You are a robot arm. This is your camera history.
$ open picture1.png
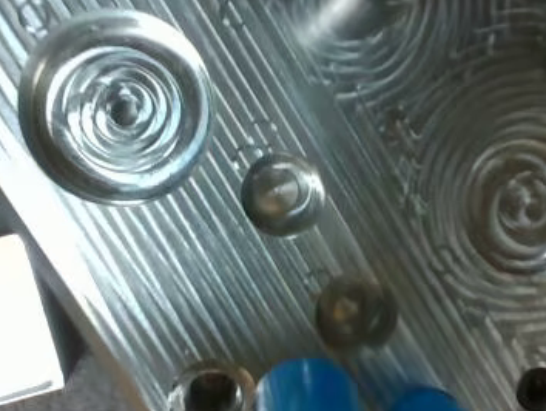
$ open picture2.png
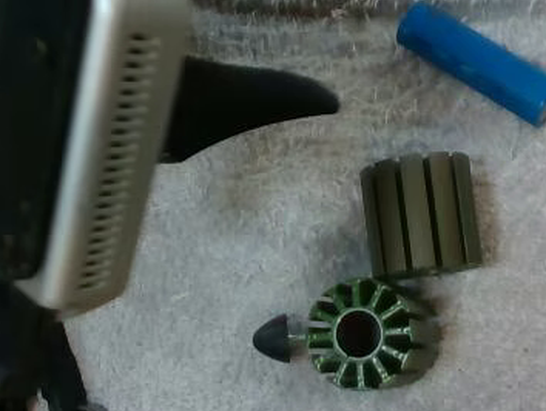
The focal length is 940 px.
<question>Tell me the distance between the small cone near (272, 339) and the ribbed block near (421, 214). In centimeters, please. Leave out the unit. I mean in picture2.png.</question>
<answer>8.3</answer>
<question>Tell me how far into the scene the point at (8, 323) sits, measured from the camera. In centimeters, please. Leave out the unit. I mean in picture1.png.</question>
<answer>22.7</answer>
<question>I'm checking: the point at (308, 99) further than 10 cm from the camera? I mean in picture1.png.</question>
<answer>yep</answer>
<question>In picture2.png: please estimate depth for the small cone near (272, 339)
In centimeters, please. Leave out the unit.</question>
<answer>36.8</answer>
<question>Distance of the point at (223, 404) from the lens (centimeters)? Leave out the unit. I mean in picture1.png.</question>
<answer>20.4</answer>
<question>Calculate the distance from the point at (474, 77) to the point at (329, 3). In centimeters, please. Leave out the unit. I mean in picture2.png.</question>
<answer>7.3</answer>
